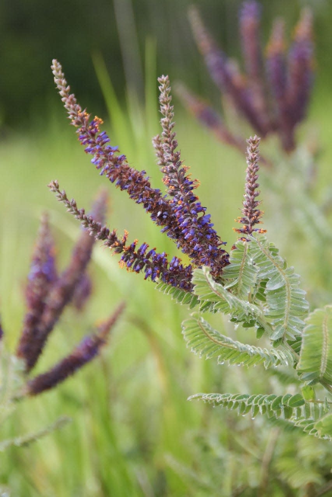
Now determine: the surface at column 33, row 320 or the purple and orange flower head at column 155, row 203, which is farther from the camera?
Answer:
surface at column 33, row 320
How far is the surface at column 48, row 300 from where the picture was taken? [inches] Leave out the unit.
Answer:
19.7
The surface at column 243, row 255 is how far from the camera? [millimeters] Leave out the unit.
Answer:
351
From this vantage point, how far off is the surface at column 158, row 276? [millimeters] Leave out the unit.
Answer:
361
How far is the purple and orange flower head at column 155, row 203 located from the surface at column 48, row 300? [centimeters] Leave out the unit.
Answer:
16.9
